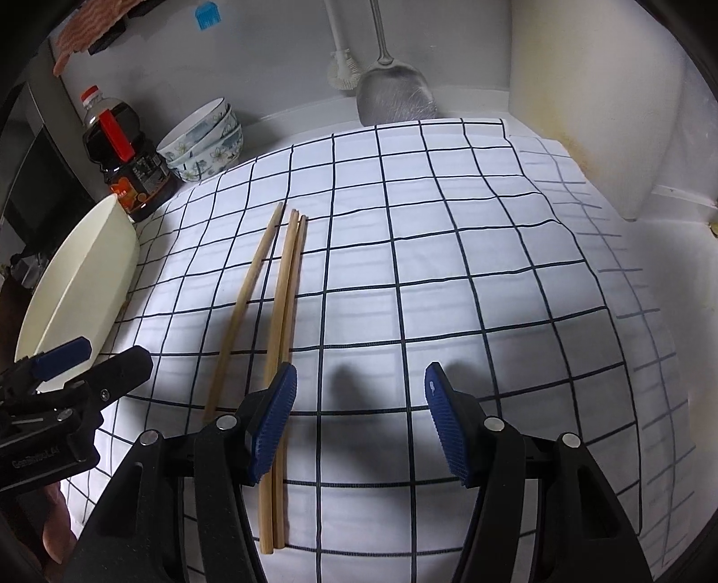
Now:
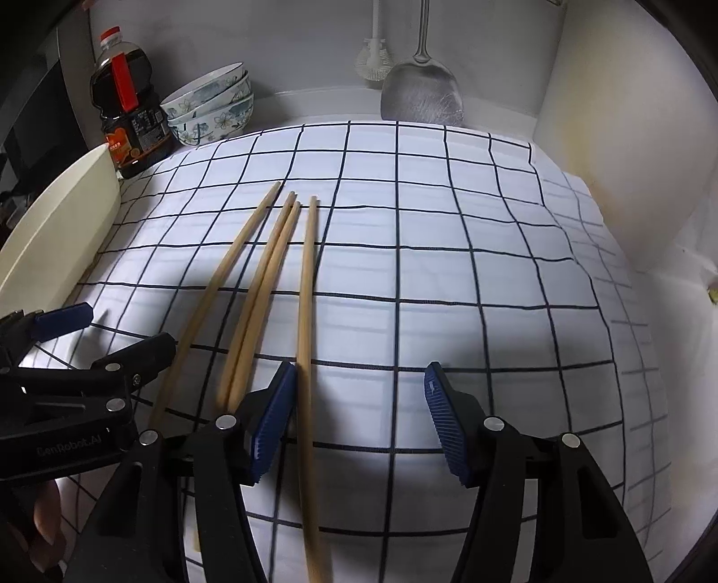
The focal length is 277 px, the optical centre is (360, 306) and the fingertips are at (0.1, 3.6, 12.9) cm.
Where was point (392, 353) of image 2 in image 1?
[398, 329]
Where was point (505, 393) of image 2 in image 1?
[501, 348]
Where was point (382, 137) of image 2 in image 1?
[364, 143]
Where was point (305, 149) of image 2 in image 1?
[299, 167]
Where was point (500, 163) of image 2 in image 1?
[476, 144]
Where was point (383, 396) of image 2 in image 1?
[395, 365]
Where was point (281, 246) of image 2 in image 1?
[296, 257]
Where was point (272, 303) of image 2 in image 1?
[296, 305]
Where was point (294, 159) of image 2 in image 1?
[290, 179]
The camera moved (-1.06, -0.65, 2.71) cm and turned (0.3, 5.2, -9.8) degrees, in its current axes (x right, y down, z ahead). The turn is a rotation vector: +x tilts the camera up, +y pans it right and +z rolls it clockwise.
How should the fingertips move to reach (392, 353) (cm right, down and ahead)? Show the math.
In image 1: (398, 329)
Lens distortion: small
Corrected for the turn = (398, 329) rotated by (-0.3, -5.2, 9.8) degrees = (368, 334)
Disparity in x = 368 - 392 = -24 px
Pixels from centre = 368 - 360 = 8 px
Depth = (focal length · move right - pixels from centre · move ahead) / disparity = (277 · (-1.06) - 8 · 2.71) / (-24) = (-293.62 - 21.68) / (-24) = -315.3 / (-24) = 13.1 cm
Right of the camera = (x - centre x) · depth / focal length = (392 - 360) · 13.1 / 277 = 1.5 cm
Down from the camera = (y - centre y) · depth / focal length = (353 - 306) · 13.1 / 277 = 2.2 cm
From the fingertips = (right, down, depth) - fingertips = (1.5, 2.2, 13.1) - (0.1, 3.6, 12.9) = (1.4, -1.4, 0.2) cm
Is that point where the fingertips would close? maybe
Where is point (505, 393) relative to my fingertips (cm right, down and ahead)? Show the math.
In image 1: (501, 348)
Lens distortion: too large to triangulate
Estimated depth ≈ 11.9 cm
Right of the camera ≈ 7.2 cm
Down from the camera ≈ 4.3 cm
From the fingertips = (right, down, depth) - fingertips = (7.2, 4.3, 11.9) - (0.1, 3.6, 12.9) = (7.1, 0.7, -1.0) cm
Is that point where the fingertips would close? no
